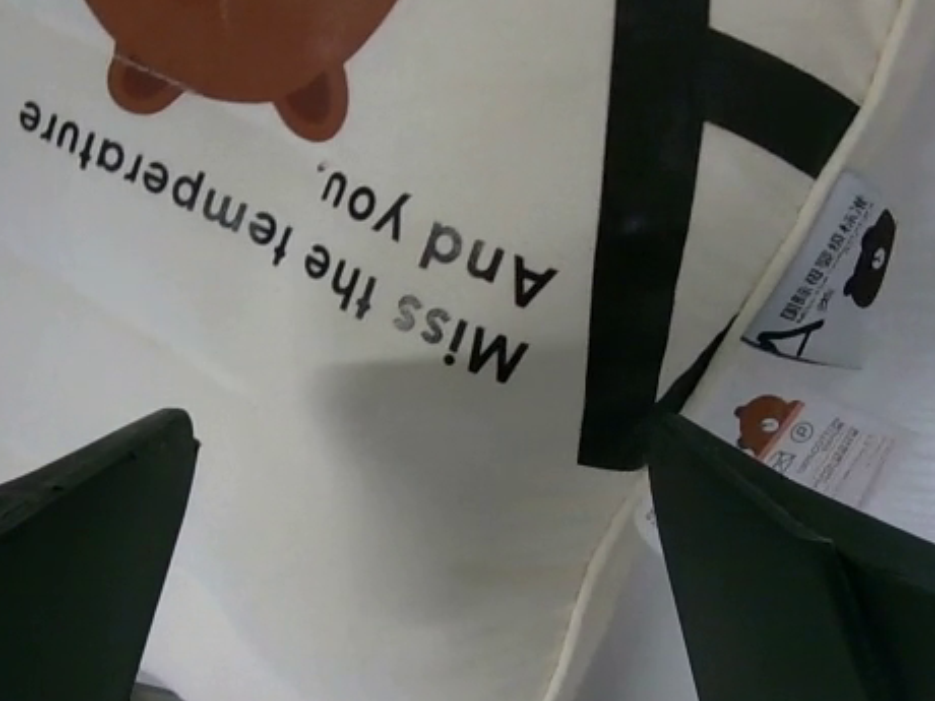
Measured at the fingertips, my distance to the black lettering at 190,185 is 3.1 inches.
Right now, the pillow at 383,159 is 2.1 inches from the gripper tips.
